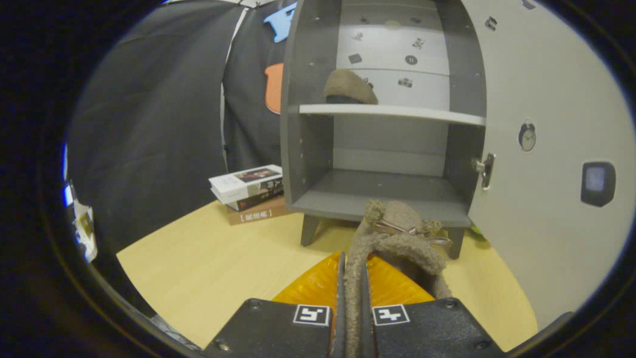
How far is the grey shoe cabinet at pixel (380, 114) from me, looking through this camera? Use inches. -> 12.1 in
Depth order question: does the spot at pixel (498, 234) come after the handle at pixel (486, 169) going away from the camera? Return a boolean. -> false
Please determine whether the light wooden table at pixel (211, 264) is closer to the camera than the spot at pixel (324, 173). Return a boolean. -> true
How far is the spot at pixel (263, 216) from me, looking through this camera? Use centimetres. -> 53.8 cm
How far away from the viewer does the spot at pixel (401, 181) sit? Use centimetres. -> 47.5 cm
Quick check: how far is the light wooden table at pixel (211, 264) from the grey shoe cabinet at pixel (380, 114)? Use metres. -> 0.484 m
